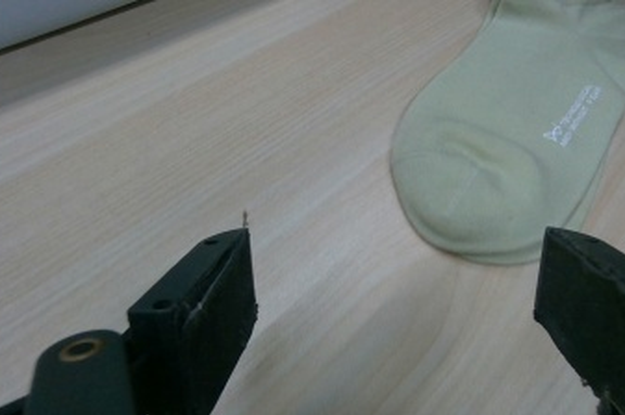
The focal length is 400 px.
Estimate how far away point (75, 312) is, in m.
0.12
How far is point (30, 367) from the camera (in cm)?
10.6
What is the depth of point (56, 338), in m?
0.11
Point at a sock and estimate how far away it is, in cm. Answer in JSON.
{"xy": [510, 119], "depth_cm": 18.0}
